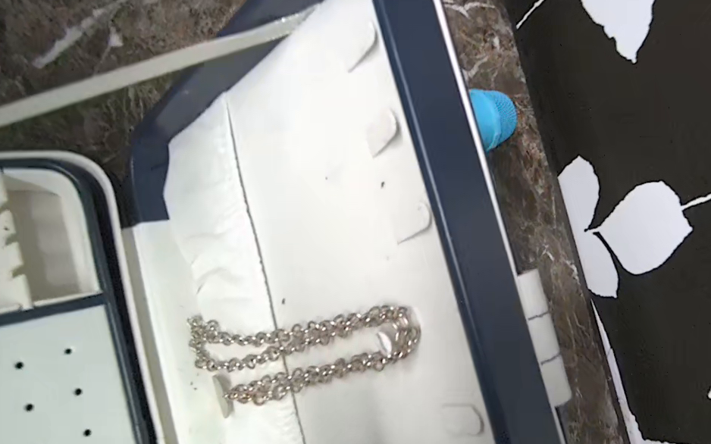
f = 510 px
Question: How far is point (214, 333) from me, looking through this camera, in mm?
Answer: Looks like 235mm.

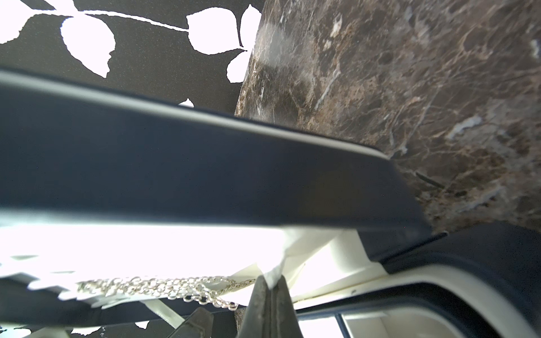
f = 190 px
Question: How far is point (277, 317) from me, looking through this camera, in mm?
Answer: Looks like 66mm.

